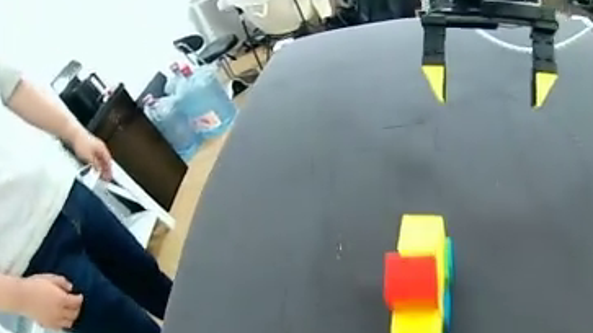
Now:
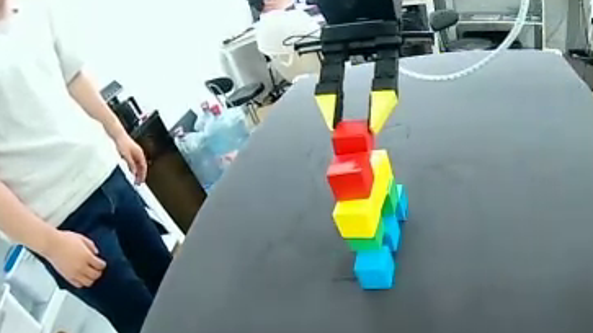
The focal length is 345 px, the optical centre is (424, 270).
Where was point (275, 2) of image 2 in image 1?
out of view
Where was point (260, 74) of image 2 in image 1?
[232, 26]
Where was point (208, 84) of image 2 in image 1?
[176, 43]
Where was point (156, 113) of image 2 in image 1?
[121, 86]
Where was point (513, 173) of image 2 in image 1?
[570, 209]
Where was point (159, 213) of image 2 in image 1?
[131, 188]
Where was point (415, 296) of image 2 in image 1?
out of view
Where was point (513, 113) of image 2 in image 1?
[557, 112]
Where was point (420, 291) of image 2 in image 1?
out of view
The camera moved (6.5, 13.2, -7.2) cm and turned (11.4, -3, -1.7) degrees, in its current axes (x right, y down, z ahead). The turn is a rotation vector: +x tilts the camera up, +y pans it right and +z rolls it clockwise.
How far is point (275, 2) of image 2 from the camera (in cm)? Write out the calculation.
Same point in image 1: out of view, so can't triangulate
Estimated depth: about 143.7 cm
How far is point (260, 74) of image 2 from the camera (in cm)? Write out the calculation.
Same point in image 1: (232, 26)
Lens distortion: too large to triangulate
Estimated depth: about 236.7 cm
